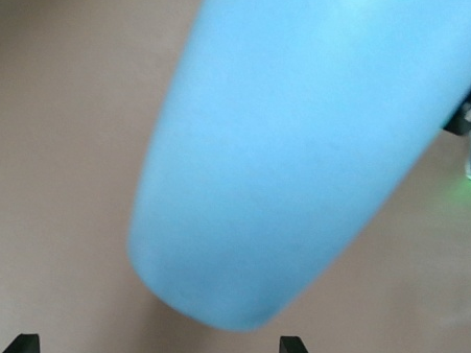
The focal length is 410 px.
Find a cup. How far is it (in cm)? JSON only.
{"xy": [308, 123], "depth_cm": 17.2}
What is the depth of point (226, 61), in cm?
17.9
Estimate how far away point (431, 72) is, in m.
0.16
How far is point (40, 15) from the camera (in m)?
0.60
